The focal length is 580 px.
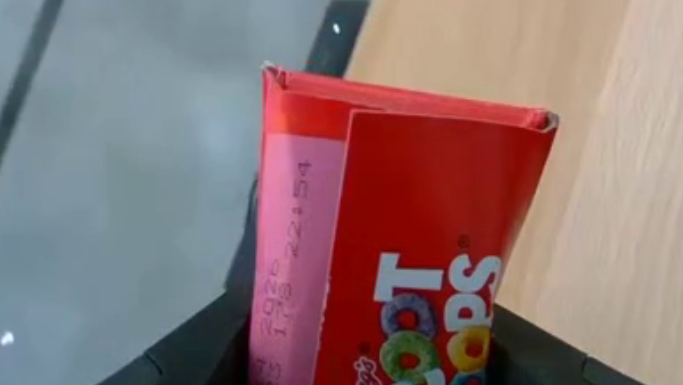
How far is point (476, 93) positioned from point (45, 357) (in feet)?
4.97

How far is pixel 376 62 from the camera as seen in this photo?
0.27 m

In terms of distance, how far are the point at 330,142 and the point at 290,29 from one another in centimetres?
143.5

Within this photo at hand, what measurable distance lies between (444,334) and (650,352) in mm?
178

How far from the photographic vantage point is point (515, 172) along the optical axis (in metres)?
0.07

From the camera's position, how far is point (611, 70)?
9.46 inches

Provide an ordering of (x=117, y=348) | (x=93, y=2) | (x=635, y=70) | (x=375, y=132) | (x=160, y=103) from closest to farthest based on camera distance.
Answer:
(x=375, y=132), (x=635, y=70), (x=117, y=348), (x=160, y=103), (x=93, y=2)

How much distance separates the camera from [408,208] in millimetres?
72

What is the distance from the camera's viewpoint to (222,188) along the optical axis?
139.9 centimetres

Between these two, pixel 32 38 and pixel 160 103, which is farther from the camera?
pixel 32 38

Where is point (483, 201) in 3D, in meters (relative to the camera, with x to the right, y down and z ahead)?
(0.018, 0.001, 0.073)

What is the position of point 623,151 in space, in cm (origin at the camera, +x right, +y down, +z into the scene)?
(11.0, -1.6, 23.3)

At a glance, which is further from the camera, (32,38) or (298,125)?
(32,38)

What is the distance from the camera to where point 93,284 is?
1.44m

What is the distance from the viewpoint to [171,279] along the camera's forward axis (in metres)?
1.38

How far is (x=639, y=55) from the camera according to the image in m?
0.24

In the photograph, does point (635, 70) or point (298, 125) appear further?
point (635, 70)

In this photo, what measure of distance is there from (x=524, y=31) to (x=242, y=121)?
4.004ft

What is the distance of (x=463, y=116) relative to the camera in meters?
0.07

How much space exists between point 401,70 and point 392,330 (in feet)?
0.67

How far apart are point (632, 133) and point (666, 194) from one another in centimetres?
2.6

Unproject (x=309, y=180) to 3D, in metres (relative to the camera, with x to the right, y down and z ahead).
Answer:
(-0.004, -0.002, 0.072)

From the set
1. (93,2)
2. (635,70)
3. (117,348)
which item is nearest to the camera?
(635,70)
